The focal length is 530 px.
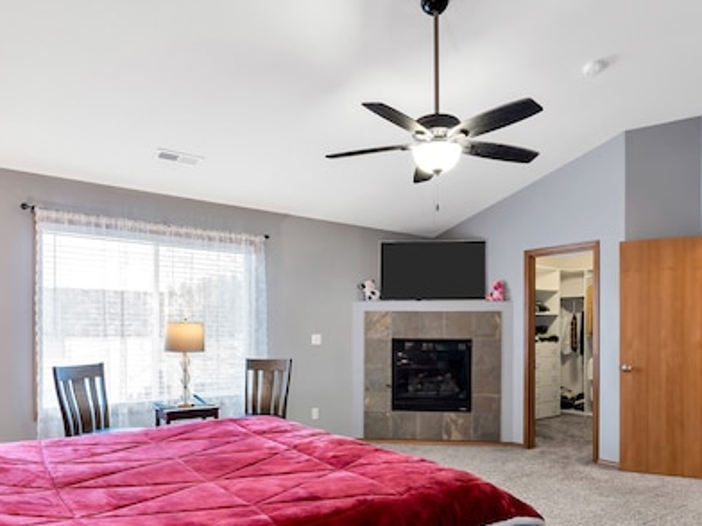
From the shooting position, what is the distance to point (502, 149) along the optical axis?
114 inches

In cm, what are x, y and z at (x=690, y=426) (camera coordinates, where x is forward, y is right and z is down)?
(407, 278, 134)

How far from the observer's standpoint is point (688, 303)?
4.20 m

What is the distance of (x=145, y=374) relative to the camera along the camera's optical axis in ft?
14.8

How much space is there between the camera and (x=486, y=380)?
549 cm

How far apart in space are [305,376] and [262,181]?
2.04 m

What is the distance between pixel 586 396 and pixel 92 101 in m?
6.69

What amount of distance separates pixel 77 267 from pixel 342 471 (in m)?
3.24

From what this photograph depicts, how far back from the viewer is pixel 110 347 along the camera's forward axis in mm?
4363

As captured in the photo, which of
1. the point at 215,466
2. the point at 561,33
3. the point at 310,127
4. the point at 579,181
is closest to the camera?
the point at 215,466

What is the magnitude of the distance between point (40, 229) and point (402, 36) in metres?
3.04

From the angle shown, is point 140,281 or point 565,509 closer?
point 565,509

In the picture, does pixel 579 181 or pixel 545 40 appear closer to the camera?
pixel 545 40

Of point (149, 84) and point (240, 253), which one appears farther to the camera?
point (240, 253)

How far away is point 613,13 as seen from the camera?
3.13 metres

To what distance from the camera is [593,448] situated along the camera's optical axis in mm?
4565

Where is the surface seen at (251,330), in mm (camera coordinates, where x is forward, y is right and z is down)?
(5104, -950, 663)

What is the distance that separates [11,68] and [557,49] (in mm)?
3143

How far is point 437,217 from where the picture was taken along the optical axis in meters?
6.00

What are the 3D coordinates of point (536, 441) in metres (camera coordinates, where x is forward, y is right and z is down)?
(5.48, 2.02, 1.94)

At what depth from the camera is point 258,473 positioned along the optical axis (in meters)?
1.97

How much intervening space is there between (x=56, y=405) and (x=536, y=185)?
4.74 meters

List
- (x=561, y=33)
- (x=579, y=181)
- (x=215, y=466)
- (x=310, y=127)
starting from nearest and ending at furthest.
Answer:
(x=215, y=466) → (x=561, y=33) → (x=310, y=127) → (x=579, y=181)
